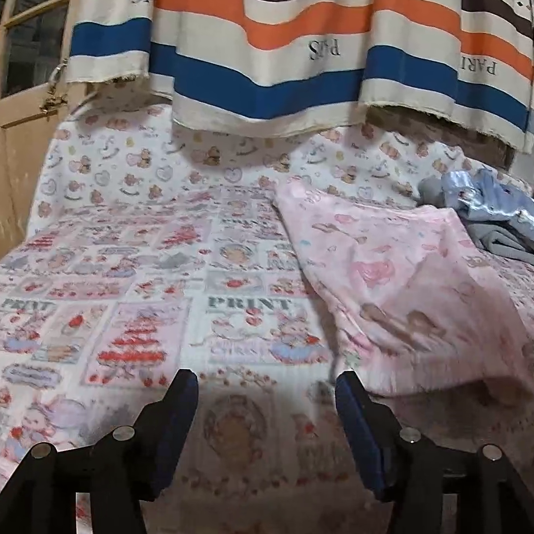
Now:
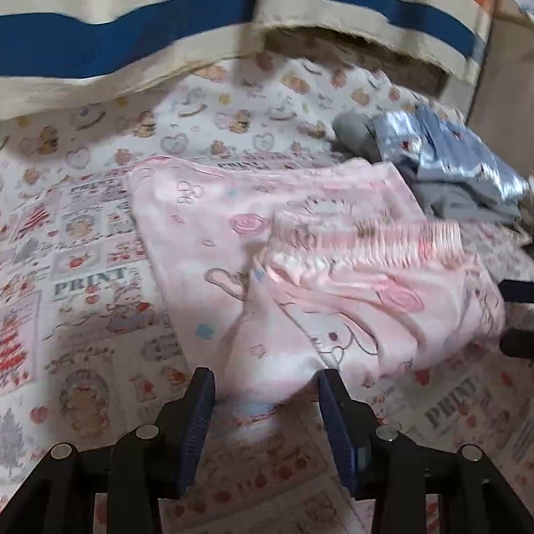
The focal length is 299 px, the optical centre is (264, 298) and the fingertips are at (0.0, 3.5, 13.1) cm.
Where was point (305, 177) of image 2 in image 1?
[388, 210]
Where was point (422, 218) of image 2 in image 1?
[472, 250]
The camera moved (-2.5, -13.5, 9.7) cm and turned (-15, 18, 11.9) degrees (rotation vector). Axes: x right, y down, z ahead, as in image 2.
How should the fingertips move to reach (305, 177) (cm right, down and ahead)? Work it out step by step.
Match in image 1: (388, 210)
Lens distortion: too large to triangulate
Depth ~ 29.9 cm
Right of the camera ~ 4.4 cm
Down from the camera ~ -12.9 cm
From the fingertips = (right, down, depth) - fingertips = (4.4, -12.9, 29.9) - (0.0, 3.5, 13.1) = (4.4, -16.4, 16.8) cm
Would the fingertips close on that exact spot? no
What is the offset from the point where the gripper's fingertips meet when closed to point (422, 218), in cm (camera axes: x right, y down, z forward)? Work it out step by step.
Match in image 1: (472, 250)
Lens distortion: too large to triangulate
Depth ~ 26.9 cm
Right of the camera ~ 16.3 cm
Down from the camera ~ -8.3 cm
From the fingertips = (right, down, depth) - fingertips = (16.3, -8.3, 26.9) - (0.0, 3.5, 13.1) = (16.3, -11.8, 13.8) cm
Would the fingertips close on that exact spot? no
